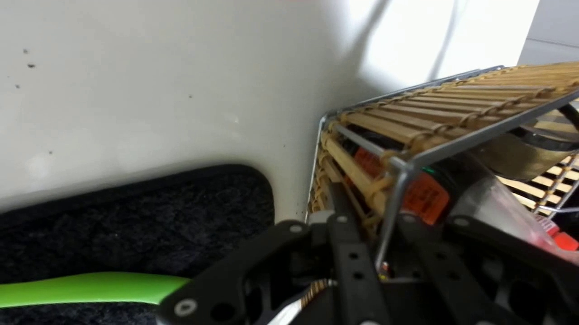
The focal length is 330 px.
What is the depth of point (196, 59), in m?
0.163
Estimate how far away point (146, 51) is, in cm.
14.8
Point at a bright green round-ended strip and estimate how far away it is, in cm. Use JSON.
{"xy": [105, 287], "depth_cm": 16.4}
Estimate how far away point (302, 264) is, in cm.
12.1
